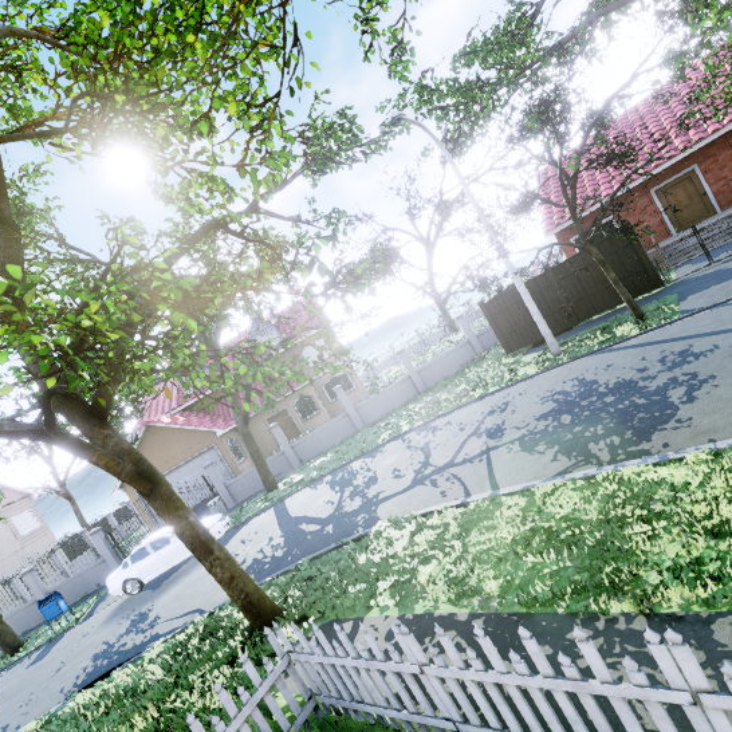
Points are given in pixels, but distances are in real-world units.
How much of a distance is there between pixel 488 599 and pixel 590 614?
1.31m

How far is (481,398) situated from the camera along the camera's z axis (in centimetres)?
1476

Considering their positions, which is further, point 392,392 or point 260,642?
point 392,392

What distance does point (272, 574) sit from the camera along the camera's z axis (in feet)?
33.7

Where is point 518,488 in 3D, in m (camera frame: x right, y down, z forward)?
(2.68, 2.16, 7.43)

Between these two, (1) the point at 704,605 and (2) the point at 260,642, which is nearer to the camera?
(1) the point at 704,605

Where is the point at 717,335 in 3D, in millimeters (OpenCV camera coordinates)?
(7414, -624, 8789)

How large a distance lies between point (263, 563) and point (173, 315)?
9.89 m

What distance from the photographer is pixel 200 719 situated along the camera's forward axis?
6.09 m

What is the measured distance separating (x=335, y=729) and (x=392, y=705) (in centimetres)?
62

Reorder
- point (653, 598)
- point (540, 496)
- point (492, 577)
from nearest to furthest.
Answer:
1. point (653, 598)
2. point (492, 577)
3. point (540, 496)

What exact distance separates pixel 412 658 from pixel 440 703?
0.46m

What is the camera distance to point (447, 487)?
929 centimetres

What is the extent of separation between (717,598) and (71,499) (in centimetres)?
4700

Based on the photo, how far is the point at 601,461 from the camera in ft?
22.5

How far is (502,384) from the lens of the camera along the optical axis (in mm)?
14807

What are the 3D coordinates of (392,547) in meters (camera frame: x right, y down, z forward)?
(0.51, 3.45, 8.09)

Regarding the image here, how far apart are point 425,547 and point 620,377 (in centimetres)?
606

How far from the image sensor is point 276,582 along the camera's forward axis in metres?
9.35

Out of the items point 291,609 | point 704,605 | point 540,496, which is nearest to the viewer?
point 704,605

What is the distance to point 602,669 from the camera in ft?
8.41

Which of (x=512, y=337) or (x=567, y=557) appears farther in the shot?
(x=512, y=337)

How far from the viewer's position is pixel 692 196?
17.5 meters
